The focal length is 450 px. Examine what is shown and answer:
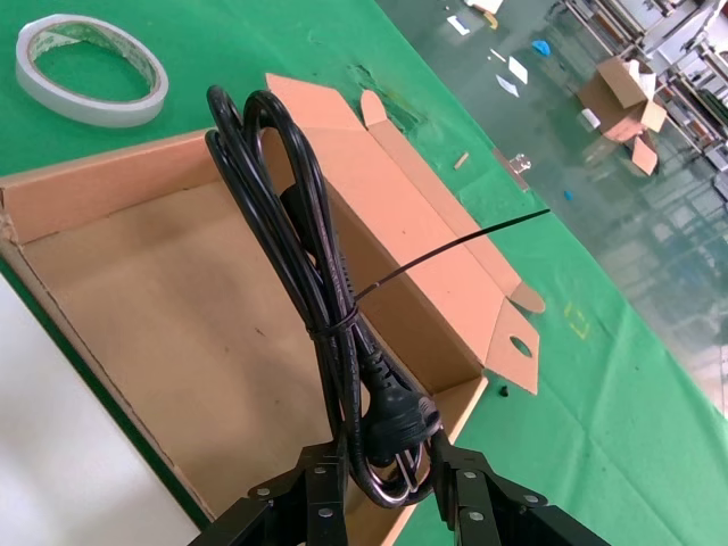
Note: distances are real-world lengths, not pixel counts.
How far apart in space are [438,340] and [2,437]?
24.9cm

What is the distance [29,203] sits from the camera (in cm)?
21.3

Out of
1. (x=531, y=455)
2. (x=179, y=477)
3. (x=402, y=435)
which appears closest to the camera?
(x=402, y=435)

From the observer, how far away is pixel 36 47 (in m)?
0.296

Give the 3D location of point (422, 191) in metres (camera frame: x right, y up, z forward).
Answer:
(0.060, 0.090, 0.476)

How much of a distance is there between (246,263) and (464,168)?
1.141ft

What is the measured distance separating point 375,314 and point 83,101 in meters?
0.244

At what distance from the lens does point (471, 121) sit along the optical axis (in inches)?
25.38

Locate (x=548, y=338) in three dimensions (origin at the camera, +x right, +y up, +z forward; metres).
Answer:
(0.195, -0.067, 0.476)

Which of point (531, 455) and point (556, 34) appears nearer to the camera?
point (531, 455)

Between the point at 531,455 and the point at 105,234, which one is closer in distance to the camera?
the point at 105,234

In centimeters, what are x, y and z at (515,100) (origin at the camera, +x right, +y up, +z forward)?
(109.2, 128.1, 324.3)

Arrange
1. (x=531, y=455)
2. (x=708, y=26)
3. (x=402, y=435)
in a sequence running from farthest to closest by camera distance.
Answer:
(x=708, y=26) > (x=531, y=455) > (x=402, y=435)

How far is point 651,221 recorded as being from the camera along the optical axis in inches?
146.20

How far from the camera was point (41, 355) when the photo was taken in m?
0.215

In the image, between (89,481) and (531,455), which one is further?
(531,455)

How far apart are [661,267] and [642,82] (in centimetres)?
156.7

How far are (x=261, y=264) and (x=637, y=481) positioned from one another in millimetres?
420

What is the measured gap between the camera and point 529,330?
16.92 inches

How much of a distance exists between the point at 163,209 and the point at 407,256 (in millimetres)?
176

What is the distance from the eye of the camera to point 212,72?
1.285ft

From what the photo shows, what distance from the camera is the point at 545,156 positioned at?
3044 mm

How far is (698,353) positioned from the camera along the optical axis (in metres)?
2.934
